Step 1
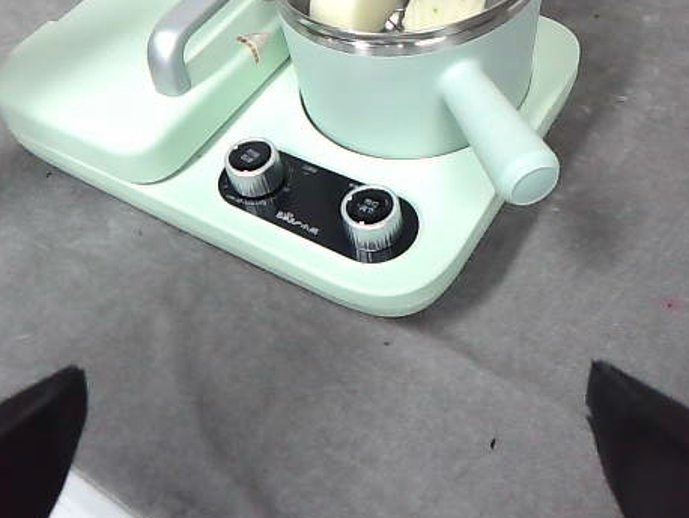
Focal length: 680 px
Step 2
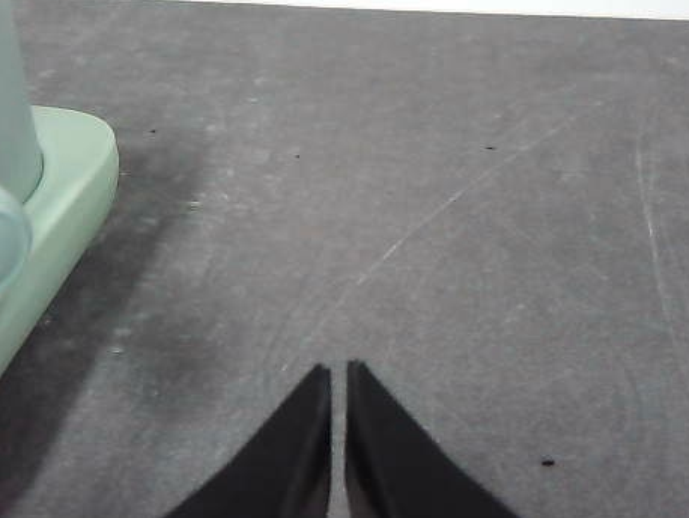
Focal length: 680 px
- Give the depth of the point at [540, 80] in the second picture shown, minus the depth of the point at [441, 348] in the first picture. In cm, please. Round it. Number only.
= 14
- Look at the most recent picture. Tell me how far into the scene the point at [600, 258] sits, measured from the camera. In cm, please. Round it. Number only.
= 35
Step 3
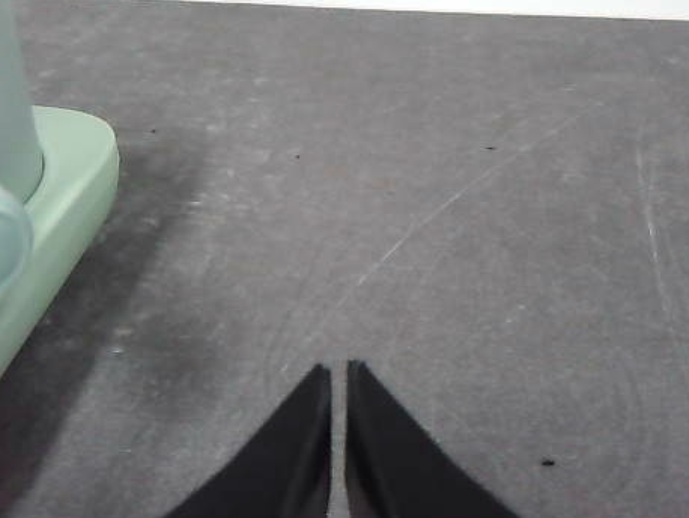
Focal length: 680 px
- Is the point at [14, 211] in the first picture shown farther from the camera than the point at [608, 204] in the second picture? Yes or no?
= yes
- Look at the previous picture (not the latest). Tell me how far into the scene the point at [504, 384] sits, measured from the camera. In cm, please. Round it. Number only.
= 28
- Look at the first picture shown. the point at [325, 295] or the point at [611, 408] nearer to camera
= point at [611, 408]
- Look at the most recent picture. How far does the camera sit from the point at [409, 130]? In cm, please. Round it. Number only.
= 46
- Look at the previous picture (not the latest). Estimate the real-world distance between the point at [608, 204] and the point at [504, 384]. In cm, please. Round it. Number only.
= 16
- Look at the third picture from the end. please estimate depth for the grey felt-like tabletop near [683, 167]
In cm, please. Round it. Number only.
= 45
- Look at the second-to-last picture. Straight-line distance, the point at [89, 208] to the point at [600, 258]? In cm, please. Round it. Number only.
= 25
